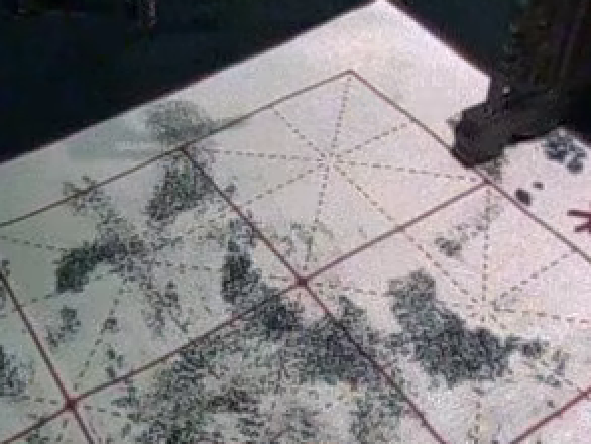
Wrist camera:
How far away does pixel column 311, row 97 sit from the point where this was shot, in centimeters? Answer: Seen from the camera, pixel column 311, row 97 lies at a depth of 39 cm.
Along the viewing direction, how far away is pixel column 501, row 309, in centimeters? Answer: Pixel column 501, row 309 lies at roughly 30 cm from the camera.
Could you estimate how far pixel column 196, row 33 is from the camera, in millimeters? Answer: Pixel column 196, row 33 sits 432 mm from the camera.
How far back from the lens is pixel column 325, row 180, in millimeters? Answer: The distance from the camera to pixel column 325, row 180 is 351 mm.
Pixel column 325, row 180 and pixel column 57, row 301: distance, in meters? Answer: The distance separating pixel column 325, row 180 and pixel column 57, row 301 is roughly 0.12 m.
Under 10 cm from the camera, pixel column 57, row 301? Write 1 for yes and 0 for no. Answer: 0
